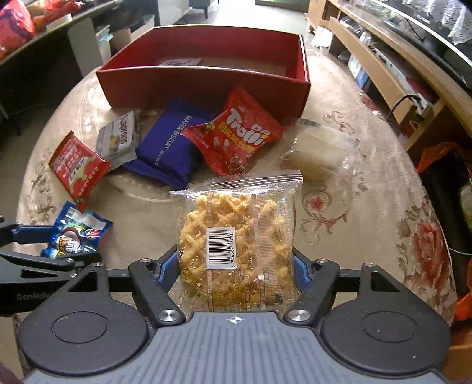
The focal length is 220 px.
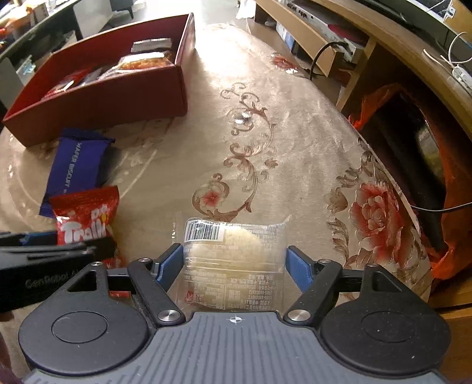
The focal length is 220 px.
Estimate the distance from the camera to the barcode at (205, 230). about 5.0 inches
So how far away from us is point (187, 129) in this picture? about 8.6 inches
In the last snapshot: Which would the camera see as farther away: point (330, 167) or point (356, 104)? point (356, 104)
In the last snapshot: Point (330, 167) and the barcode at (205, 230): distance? about 5.7 inches
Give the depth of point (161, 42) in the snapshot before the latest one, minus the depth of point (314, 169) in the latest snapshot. 4.5 inches
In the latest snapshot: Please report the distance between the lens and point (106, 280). about 2.8 inches
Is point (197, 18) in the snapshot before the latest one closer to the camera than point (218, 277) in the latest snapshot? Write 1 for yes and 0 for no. 0
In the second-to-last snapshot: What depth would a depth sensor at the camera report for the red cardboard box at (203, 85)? about 8.8 inches
